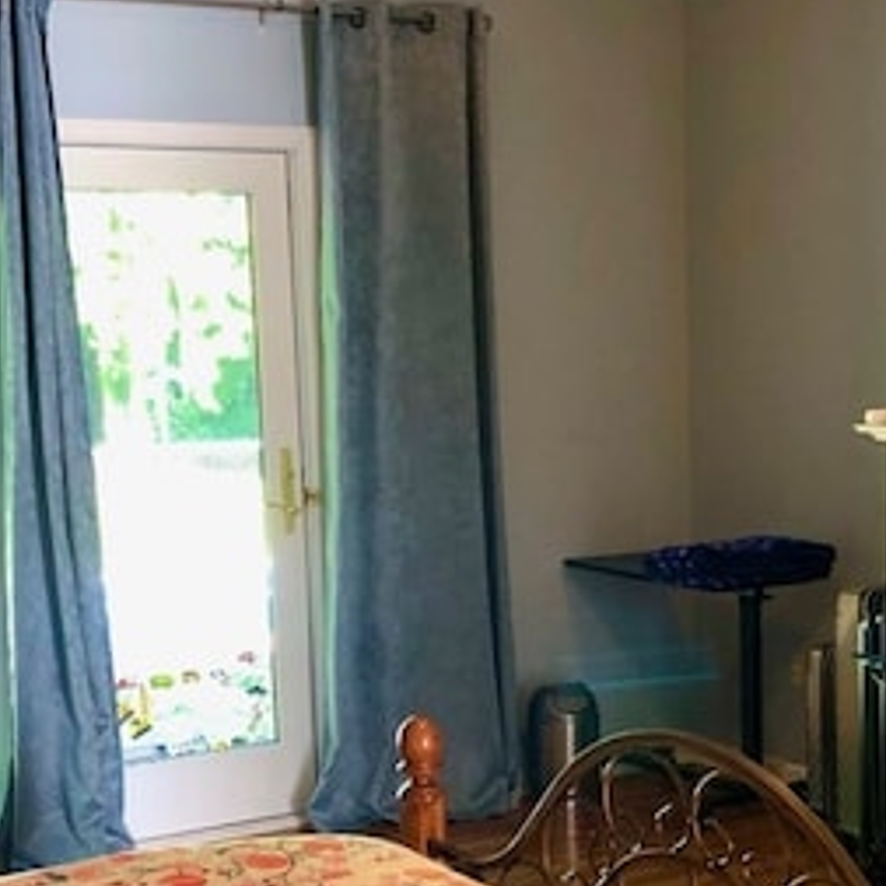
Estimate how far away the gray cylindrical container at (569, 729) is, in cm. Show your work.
Edge pixels: (543, 684), (543, 791)
True span ≈ 32.6 cm
Apparent span = 791 − 684 = 107 px
Focal length ≈ 1840 px
Distance = focal length × true span / apparent span = 1840 × 32.6 / 107 = 560.6 cm
